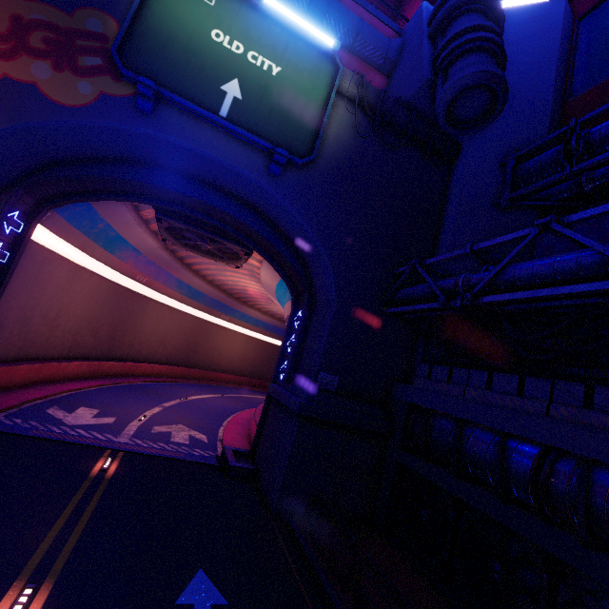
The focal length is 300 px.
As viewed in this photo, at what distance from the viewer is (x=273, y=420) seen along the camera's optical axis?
14031 mm

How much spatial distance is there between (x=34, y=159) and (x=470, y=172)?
18.8m

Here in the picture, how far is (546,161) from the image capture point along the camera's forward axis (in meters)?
12.9

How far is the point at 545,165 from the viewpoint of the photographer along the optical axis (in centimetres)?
1293

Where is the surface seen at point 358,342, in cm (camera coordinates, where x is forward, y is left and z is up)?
(1334, -235, -165)

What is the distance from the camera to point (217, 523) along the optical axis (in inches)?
377

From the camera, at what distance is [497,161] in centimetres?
1497

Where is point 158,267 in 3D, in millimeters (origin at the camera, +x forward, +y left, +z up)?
(27344, 13116, 3290)

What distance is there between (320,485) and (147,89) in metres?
15.5

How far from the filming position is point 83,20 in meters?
10.6

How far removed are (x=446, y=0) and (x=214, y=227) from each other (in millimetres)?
15924

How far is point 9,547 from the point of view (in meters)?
6.59

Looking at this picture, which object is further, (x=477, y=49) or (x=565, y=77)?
(x=565, y=77)

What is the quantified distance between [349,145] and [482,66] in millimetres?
5575

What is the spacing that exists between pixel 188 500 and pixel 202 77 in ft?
49.7

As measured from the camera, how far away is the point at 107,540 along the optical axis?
7.60 metres

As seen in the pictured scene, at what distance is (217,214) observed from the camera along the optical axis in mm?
15672

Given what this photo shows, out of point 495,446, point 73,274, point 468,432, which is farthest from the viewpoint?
point 73,274

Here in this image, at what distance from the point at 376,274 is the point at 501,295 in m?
5.89

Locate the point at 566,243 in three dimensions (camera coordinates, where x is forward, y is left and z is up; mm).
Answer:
(12180, -10486, 2455)

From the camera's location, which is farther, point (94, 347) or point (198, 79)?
point (94, 347)

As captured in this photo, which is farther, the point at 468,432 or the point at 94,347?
the point at 94,347

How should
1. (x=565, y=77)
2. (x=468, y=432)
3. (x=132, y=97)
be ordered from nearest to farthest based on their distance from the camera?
1. (x=468, y=432)
2. (x=132, y=97)
3. (x=565, y=77)
